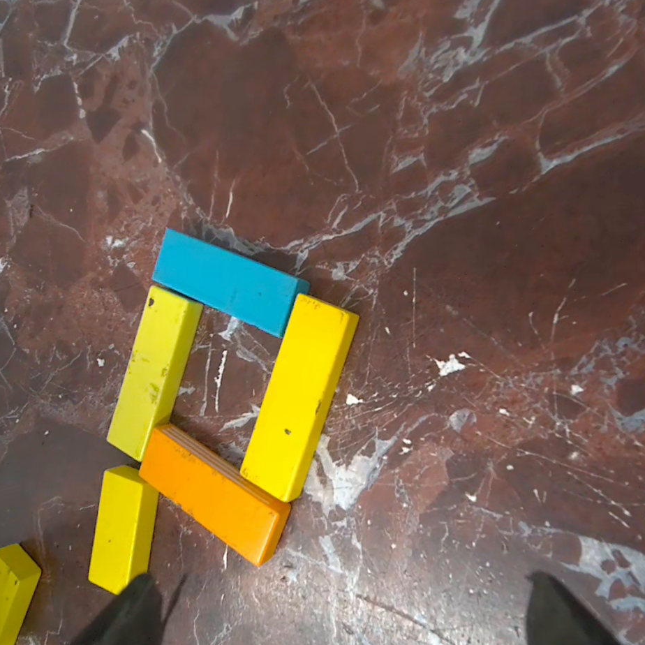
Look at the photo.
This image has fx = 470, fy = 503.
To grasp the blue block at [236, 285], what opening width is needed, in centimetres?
2.9 centimetres.
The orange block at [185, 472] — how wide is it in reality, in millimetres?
32 millimetres.
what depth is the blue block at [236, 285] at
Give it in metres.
0.245 metres.
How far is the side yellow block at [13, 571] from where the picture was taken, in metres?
0.298 metres.
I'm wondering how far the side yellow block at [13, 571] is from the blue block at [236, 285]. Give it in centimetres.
23.1 centimetres.
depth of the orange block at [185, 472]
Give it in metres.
0.251 metres.
